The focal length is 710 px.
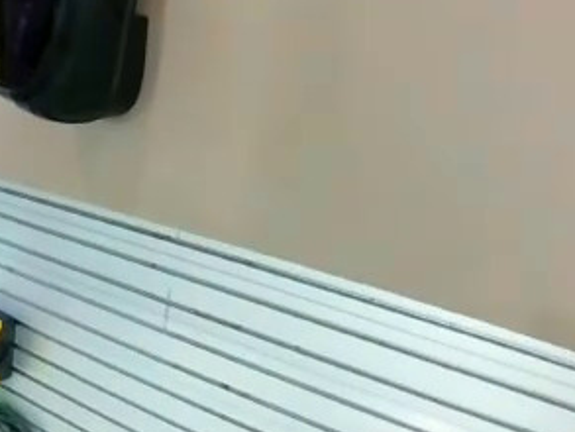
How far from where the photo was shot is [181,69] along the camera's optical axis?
471 mm

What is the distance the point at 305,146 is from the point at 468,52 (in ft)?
0.38

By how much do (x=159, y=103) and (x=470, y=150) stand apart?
21.4cm

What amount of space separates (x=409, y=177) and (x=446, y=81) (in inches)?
2.30

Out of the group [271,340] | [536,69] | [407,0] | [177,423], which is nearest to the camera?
[536,69]

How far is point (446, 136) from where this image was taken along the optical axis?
0.39 meters

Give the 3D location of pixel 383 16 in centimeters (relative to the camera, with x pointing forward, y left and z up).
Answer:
(40.1, -5.7, 11.5)

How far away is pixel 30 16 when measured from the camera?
438 mm

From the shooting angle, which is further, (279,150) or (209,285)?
(209,285)

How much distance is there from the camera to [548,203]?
36.7 cm

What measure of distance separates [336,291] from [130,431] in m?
0.29

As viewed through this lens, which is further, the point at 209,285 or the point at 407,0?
the point at 209,285

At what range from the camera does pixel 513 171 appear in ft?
1.23

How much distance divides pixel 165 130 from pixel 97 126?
6.4cm

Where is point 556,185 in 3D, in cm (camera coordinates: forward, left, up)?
(36.4, -14.4, 1.8)

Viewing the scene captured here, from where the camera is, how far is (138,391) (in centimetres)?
69.8

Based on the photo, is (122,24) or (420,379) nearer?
(122,24)

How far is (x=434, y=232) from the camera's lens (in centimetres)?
40.0

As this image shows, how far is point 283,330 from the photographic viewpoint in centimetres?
61.0

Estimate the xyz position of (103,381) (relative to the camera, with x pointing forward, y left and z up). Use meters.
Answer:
(0.722, 0.193, -0.175)

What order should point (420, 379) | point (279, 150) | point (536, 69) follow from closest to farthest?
point (536, 69)
point (279, 150)
point (420, 379)

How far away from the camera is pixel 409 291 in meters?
0.41

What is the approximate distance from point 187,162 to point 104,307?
29.2 centimetres
